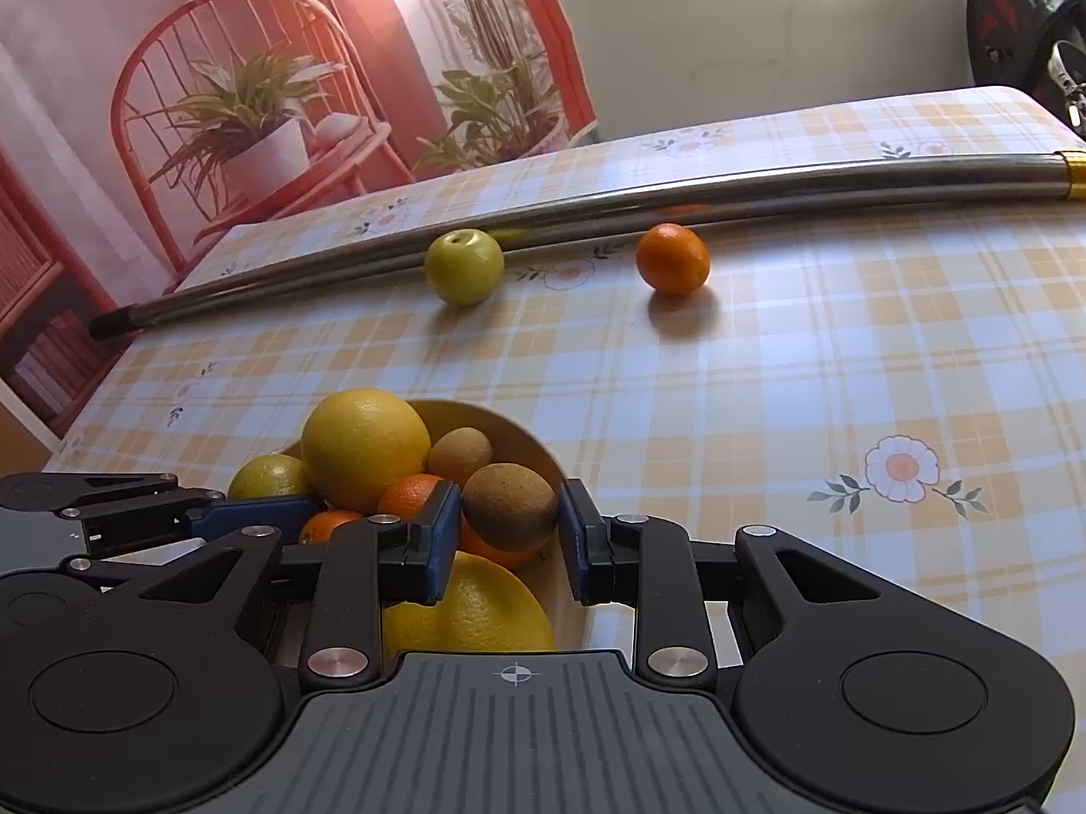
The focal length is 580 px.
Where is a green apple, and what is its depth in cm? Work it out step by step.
Position in the image: (464, 265)
Edge pixels: (429, 284), (500, 249)
Apparent size = √((500 − 429)² + (284 − 249)²) = 79 px
Real size ≈ 4.6 cm
Depth = focal length × real size / apparent size = 580 × 4.6 / 79 = 33.8 cm
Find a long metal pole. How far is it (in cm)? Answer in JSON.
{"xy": [761, 202], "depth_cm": 29.8}
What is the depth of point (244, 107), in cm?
73.4
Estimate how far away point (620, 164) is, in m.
0.424
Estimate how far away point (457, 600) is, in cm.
15.4
